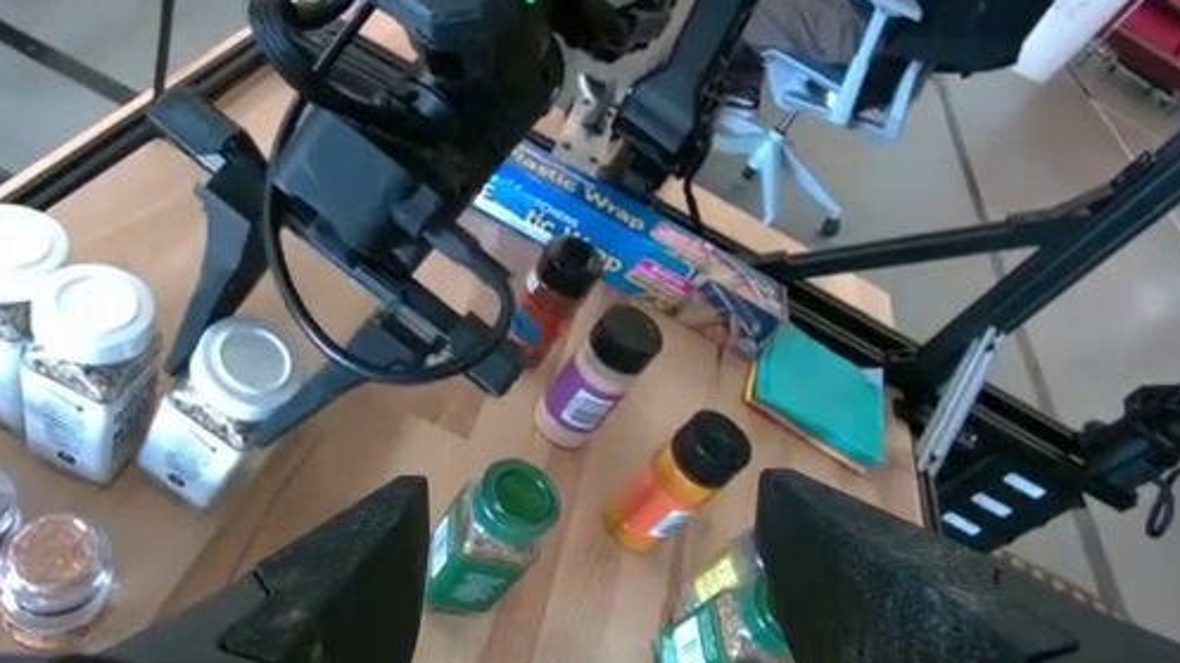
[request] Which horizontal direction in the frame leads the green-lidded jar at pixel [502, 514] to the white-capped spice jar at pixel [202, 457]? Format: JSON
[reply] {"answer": "left"}
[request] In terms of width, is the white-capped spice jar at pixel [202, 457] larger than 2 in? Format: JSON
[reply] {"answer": false}
